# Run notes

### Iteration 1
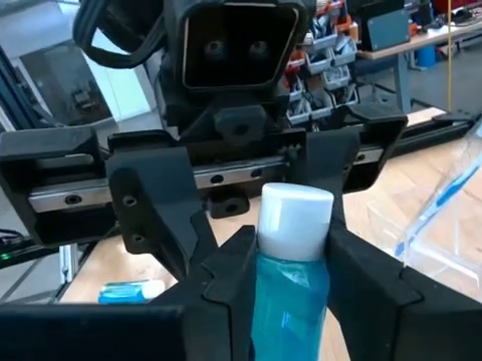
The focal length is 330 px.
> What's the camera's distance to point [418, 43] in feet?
Measured from the camera, point [418, 43] is 6.4 ft away.

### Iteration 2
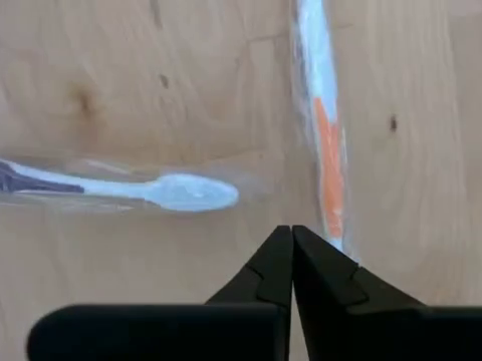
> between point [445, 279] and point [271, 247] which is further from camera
Comparing point [271, 247] and point [445, 279], the more distant object is point [445, 279].
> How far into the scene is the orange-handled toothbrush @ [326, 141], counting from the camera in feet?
From where the picture was taken, the orange-handled toothbrush @ [326, 141] is about 0.5 ft away.
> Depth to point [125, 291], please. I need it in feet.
The distance from the camera to point [125, 291] is 0.5 ft.
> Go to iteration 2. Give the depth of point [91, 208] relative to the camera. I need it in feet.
The camera's distance to point [91, 208] comes out to 0.4 ft.
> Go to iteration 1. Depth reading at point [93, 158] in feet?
Looking through the camera, point [93, 158] is about 0.4 ft away.
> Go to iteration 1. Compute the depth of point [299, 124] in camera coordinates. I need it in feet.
Point [299, 124] has a depth from the camera of 7.2 ft.
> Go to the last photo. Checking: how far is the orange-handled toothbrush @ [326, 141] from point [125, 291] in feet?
The real-world distance between the orange-handled toothbrush @ [326, 141] and point [125, 291] is approximately 0.4 ft.
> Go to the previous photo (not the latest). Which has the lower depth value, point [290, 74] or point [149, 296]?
Weighing point [290, 74] against point [149, 296] for camera distance, the nearer is point [149, 296].
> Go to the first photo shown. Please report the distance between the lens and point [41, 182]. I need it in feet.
Relative to the camera, point [41, 182] sits at a depth of 0.4 ft.
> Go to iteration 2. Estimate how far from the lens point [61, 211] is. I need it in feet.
Seen from the camera, point [61, 211] lies at a depth of 0.4 ft.
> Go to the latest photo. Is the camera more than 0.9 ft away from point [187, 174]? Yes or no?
No
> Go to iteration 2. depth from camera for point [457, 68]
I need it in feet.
Seen from the camera, point [457, 68] lies at a depth of 0.5 ft.
